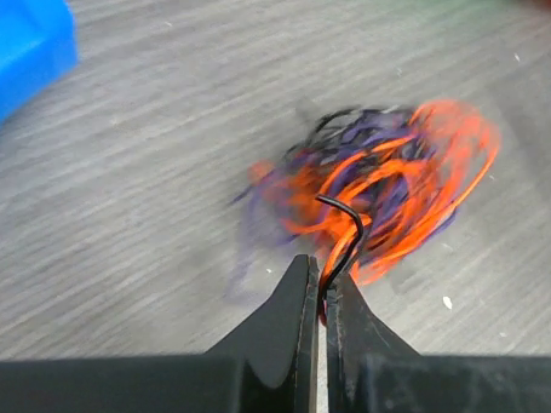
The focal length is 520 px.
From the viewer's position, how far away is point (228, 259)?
0.785 feet

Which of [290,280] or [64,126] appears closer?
[290,280]

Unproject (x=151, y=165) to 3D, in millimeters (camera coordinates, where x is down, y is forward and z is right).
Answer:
(-18, 242, -54)

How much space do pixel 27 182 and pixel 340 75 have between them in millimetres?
161

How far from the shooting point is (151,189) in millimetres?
239

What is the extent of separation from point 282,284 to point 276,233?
0.404 feet

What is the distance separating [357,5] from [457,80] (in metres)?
0.074

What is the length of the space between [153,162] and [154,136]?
1.3cm

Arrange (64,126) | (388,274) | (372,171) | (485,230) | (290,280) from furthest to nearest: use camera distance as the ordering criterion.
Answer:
(485,230), (388,274), (64,126), (372,171), (290,280)

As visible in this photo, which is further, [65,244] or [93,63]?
[93,63]

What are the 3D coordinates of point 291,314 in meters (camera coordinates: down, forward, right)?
(0.021, 0.103, 0.003)

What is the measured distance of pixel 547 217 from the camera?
298mm

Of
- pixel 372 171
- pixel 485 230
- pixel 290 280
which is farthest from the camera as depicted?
pixel 485 230

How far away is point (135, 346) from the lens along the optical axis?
0.219 m

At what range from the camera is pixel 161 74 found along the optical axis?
0.838 feet

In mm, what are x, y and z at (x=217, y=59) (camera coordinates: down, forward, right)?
(-73, 265, -28)

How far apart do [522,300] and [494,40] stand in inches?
6.58

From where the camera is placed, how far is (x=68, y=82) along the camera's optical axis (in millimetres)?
242

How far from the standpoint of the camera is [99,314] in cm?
21.9

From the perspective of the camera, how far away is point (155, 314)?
0.225 m

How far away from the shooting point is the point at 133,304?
0.734ft

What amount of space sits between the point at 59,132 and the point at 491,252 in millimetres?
223
